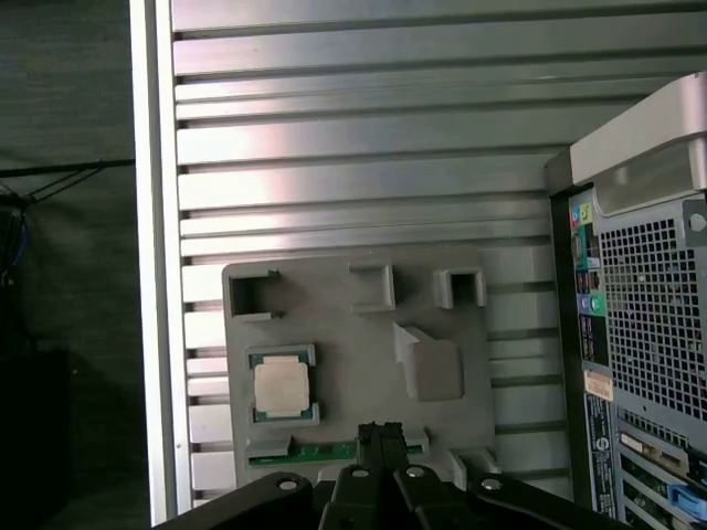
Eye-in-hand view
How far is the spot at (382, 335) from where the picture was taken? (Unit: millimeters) 366 mm
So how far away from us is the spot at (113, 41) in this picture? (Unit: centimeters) 124.6 cm
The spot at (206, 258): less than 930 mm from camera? Yes
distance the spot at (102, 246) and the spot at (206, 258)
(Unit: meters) 1.018 m
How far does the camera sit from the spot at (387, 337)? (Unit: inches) 14.4 in
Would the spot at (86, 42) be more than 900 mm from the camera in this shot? Yes
